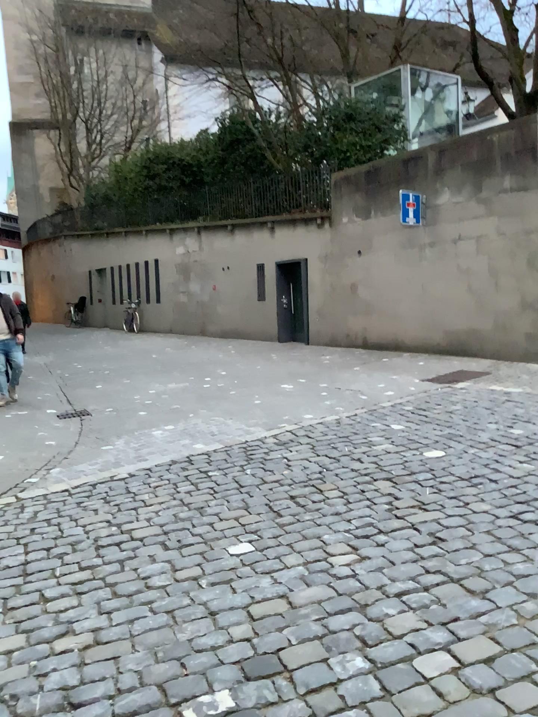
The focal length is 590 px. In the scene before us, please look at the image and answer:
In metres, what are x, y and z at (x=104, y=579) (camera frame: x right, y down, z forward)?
(-0.79, 1.10, 2.85)

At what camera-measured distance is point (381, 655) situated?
2047mm

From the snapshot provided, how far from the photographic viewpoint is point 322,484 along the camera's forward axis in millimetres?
3996

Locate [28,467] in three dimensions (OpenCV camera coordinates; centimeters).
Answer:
(-197, 96, 488)

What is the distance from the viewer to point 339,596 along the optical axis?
2473 mm

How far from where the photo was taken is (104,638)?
2.33 m

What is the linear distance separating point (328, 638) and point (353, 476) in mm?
1974

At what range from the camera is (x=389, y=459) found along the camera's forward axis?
4.39 m

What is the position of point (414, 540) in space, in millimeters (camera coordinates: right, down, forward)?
(734, 950, 2969)

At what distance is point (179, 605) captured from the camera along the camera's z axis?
2539 mm

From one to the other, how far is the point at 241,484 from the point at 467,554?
69.8 inches

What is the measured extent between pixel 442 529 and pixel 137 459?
265 centimetres

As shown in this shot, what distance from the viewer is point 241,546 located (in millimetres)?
3113

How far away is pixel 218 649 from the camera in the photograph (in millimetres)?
2168

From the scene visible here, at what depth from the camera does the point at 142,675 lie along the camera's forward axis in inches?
81.2

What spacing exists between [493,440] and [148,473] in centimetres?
269
